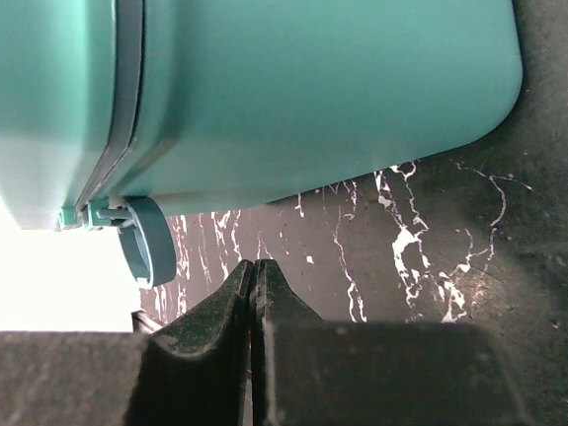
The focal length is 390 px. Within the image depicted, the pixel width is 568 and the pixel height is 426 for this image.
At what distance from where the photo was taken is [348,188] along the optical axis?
206mm

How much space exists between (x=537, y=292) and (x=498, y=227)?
0.025 m

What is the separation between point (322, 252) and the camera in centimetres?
22.8

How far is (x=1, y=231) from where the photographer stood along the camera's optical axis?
59.2 cm

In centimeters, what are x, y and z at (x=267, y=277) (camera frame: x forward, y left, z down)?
(11.7, 0.5, 2.0)

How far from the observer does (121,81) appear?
0.064 meters

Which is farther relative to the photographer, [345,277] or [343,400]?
[345,277]

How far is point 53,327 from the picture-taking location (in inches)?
24.63

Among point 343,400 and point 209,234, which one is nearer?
point 343,400

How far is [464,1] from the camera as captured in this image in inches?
4.29

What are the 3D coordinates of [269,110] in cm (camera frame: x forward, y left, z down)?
(8.9, 0.3, -2.3)

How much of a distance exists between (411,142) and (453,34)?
3.5 cm

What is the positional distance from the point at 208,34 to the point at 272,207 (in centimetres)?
20.5

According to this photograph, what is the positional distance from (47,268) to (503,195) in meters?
0.678

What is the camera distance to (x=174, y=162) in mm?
104

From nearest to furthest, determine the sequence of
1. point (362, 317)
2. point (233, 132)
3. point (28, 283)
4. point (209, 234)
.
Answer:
1. point (233, 132)
2. point (362, 317)
3. point (209, 234)
4. point (28, 283)

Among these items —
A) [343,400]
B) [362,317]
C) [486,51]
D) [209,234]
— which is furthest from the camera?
[209,234]

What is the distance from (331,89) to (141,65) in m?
0.045

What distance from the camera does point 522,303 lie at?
13.6 centimetres

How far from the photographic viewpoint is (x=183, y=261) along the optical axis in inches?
17.64

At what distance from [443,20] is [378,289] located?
4.95 inches

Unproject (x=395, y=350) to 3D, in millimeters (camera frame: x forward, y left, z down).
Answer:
(33, -10, 12)

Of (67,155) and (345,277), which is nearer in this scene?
(67,155)
